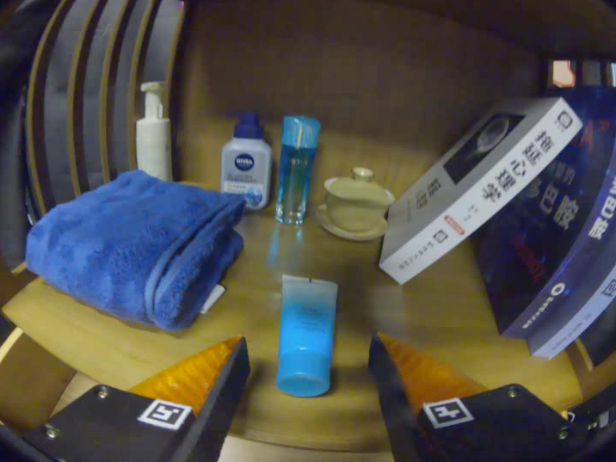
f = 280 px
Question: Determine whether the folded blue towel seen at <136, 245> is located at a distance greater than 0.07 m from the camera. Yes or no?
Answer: yes

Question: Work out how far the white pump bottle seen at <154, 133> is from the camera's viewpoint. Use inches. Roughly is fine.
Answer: 11 in from the camera.

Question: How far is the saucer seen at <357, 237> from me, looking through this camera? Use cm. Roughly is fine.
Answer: Its depth is about 31 cm.

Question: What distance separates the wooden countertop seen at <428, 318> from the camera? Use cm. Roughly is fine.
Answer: That's 22 cm.

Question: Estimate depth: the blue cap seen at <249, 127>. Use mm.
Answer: Maybe 300 mm.

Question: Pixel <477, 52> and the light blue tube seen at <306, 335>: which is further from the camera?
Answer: Pixel <477, 52>, I'd say.

